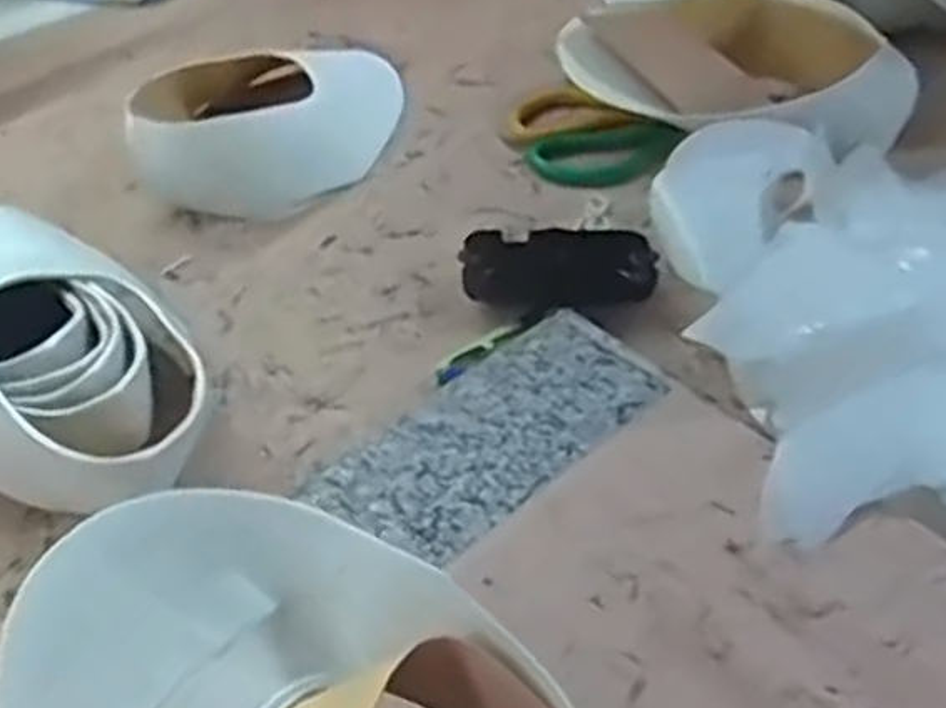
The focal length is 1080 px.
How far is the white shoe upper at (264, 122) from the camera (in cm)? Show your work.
Edges: (124, 135), (398, 126)
Real span ≈ 19.0 cm
Span in pixels = √((398 − 124)² + (135 − 126)²) = 274 px
Depth = focal length × real span ÷ span in pixels = 1080 × 19.0 ÷ 274 = 74.9 cm
